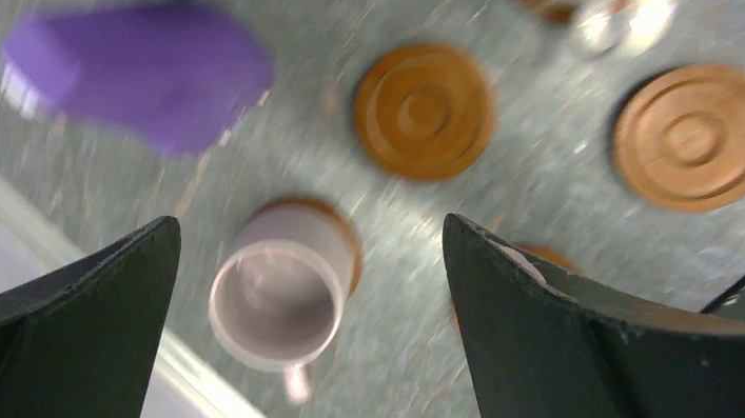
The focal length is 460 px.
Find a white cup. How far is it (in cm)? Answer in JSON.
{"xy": [287, 276], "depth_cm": 40.3}
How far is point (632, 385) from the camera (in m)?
0.060
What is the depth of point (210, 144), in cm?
39.4
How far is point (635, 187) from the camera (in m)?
0.345
